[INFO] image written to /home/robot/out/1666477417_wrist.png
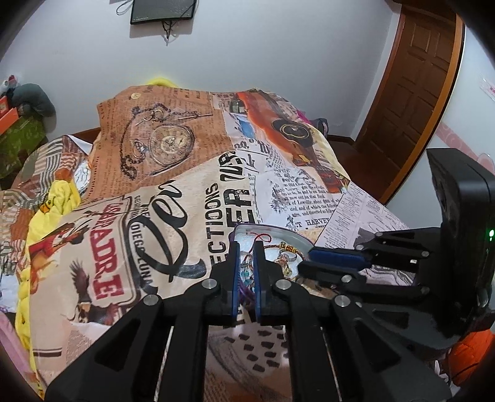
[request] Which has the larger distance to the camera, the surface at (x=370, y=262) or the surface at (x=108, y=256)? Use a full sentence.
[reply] Of the surface at (x=370, y=262) and the surface at (x=108, y=256), the more distant from the viewpoint is the surface at (x=108, y=256).
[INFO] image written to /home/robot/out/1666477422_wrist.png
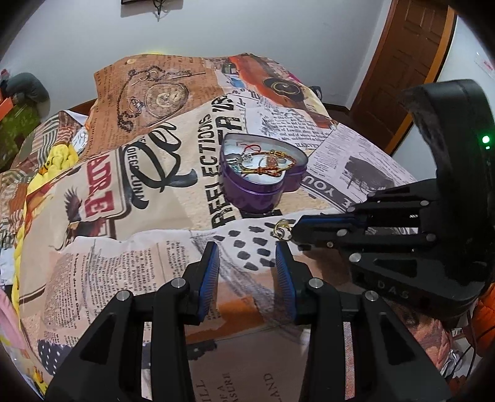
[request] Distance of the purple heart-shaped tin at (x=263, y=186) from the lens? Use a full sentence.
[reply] The camera sees the purple heart-shaped tin at (x=263, y=186) at a depth of 6.3 inches.
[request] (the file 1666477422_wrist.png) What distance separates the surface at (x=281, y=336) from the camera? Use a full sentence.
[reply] Measured from the camera, the surface at (x=281, y=336) is 3.9 inches away.
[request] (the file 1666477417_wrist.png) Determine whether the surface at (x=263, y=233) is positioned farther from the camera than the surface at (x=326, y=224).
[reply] No.
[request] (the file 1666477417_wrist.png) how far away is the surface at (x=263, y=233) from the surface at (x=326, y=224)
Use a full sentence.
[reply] distance from the surface at (x=326, y=224) to the surface at (x=263, y=233) is roughly 4.5 inches
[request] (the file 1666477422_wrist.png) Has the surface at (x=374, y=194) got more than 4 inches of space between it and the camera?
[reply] Yes.
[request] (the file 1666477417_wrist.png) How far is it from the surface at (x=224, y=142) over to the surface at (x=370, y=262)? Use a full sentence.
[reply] Taking depth into account, the surface at (x=224, y=142) and the surface at (x=370, y=262) are 15.9 inches apart.
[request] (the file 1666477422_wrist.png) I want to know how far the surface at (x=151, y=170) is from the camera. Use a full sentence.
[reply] Measured from the camera, the surface at (x=151, y=170) is 8.7 inches away.
